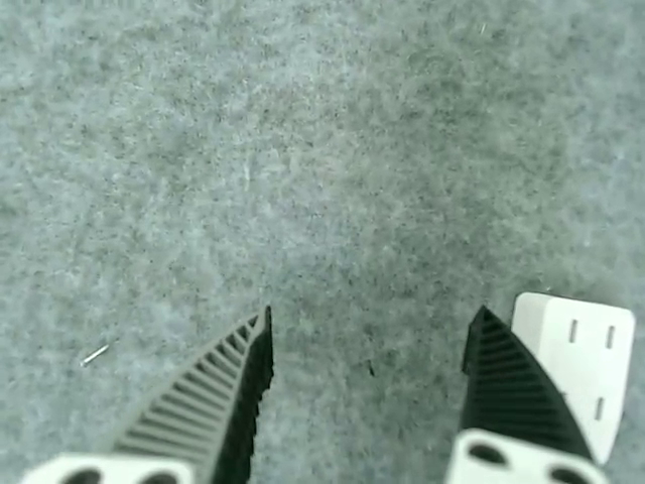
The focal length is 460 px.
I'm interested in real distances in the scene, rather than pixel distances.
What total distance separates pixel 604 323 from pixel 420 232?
0.05m

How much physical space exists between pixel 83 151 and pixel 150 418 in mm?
81

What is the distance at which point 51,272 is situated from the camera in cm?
12.7

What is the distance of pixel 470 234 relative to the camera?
0.461ft

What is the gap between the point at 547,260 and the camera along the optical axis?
14.3 centimetres

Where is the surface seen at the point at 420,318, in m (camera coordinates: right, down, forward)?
(0.032, 0.024, 0.138)

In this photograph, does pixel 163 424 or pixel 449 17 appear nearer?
pixel 163 424

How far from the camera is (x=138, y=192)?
13.0 cm

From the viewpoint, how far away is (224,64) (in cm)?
13.5

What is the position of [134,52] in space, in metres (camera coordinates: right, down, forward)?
(-0.051, -0.053, 0.132)

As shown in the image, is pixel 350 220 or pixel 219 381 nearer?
pixel 219 381

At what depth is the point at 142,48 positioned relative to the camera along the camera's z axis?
0.435 ft

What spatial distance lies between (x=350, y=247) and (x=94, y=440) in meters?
0.09

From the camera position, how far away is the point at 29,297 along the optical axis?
0.414 ft

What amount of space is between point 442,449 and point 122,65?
14.7 cm

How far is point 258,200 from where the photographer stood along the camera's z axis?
133 millimetres

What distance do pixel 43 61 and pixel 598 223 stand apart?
173mm

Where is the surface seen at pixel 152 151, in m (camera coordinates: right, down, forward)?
(-0.046, -0.024, 0.131)

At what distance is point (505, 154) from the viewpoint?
0.467 feet
